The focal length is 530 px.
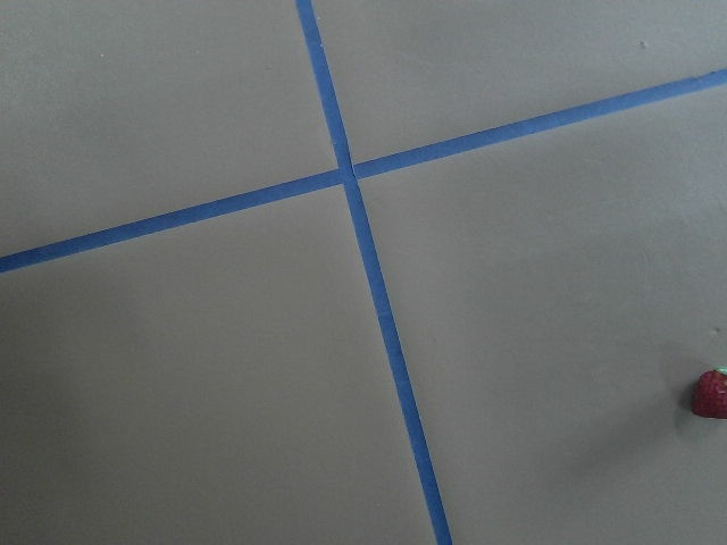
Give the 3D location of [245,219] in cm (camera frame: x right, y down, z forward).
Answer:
(-7.6, -3.6, 34.1)

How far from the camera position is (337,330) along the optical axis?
34.2 centimetres

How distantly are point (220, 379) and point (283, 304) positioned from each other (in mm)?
63

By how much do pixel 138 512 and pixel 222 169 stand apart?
9.03 inches

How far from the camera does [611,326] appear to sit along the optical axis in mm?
343

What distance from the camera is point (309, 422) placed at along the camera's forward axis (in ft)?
1.124

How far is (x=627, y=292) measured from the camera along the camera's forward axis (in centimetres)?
34.3

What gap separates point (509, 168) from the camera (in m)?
0.342

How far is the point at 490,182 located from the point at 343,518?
23.8 centimetres

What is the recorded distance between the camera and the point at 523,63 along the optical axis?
13.42 inches

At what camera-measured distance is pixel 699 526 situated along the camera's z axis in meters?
0.346

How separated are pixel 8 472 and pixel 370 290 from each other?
264 millimetres

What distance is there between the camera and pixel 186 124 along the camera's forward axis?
0.340 meters

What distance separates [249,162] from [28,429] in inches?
8.85

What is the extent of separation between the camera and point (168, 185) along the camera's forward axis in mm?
340

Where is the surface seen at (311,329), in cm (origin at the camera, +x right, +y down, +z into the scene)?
(-3.4, 3.5, 34.2)

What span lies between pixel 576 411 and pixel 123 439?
0.295 metres

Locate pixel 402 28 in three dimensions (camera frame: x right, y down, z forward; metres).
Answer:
(0.025, -0.159, 0.340)
